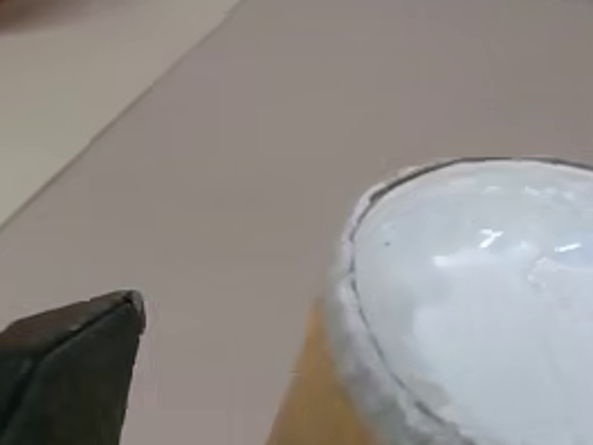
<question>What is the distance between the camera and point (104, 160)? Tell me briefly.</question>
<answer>In camera coordinates, point (104, 160) has a depth of 37.2 cm.</answer>
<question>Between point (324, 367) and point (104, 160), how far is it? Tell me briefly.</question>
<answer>Point (324, 367) lies at a distance from point (104, 160) of about 30.4 cm.</answer>
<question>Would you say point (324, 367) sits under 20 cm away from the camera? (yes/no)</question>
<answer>Yes</answer>
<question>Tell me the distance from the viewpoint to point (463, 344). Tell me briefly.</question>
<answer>The camera is separated from point (463, 344) by 7.7 cm.</answer>
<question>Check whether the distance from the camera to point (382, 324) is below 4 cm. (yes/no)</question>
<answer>No</answer>
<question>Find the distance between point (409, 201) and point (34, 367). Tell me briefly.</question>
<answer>Going straight from point (409, 201) to point (34, 367) covers 4.2 cm.</answer>
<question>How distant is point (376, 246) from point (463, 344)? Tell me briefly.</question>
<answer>A straight line from point (463, 344) to point (376, 246) would be 1.5 cm long.</answer>
